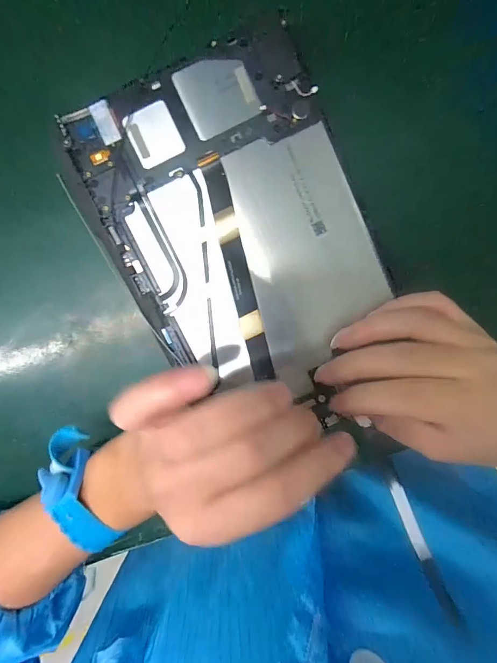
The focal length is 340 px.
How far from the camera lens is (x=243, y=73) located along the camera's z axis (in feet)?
0.659

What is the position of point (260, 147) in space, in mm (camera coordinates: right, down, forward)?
(7, -112, 205)

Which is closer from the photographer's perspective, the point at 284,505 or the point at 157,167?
the point at 284,505

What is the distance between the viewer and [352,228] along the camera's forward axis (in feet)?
0.699

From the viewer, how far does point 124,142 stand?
202mm

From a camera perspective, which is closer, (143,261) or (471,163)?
(143,261)

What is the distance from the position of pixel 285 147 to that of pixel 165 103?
76mm

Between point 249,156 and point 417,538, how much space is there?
229 millimetres

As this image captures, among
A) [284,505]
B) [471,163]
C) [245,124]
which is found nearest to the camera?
[284,505]

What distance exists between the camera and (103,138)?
0.655 ft

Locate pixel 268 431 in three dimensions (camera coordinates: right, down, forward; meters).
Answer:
(0.008, 0.038, 0.129)

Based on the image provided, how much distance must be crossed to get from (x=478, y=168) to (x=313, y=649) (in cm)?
31.8

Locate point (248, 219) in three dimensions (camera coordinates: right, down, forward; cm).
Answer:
(0.0, -7.1, 21.1)

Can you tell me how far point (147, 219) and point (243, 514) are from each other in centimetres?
17.3

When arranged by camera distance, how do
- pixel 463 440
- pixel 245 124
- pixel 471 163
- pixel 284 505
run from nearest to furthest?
1. pixel 284 505
2. pixel 463 440
3. pixel 245 124
4. pixel 471 163

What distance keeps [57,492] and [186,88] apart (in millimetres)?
247

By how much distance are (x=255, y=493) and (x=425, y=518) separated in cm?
15.7

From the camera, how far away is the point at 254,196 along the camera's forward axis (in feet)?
0.690

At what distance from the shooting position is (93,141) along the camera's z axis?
0.199m

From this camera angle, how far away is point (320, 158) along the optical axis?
205mm

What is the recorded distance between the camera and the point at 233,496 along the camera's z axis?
0.135 meters

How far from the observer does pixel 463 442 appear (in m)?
0.183
